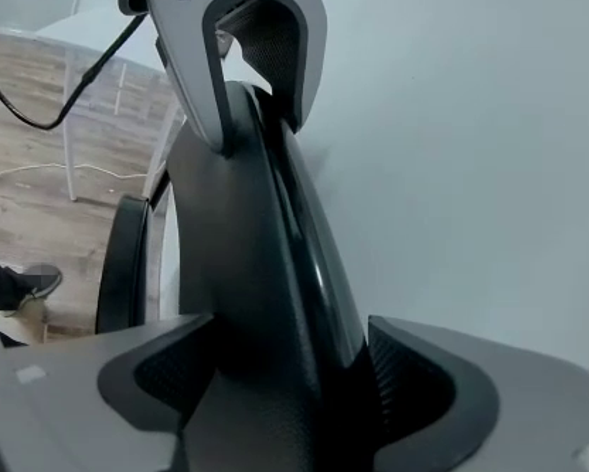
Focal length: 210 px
How far is pixel (x=344, y=248) from where the picture was taken? Give it in cm. Format: JSON
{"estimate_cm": 16.3}
What's the z-distance of pixel (x=147, y=57) from the camera? Give it in cm. Format: JSON
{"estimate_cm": 43.7}
Need the camera-distance difference: pixel (x=407, y=278) minus pixel (x=336, y=353). Give it in cm. Format: JSON
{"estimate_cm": 3.3}
Pixel (x=119, y=53) further away than pixel (x=295, y=95)? Format: JSON
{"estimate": true}
Please give distance of pixel (x=336, y=353) from pixel (x=147, y=57). Give it in cm. Format: JSON
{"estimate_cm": 82.7}
How far is pixel (x=295, y=95) from pixel (x=344, y=248)? Give it in cm. Format: JSON
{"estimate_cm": 11.4}
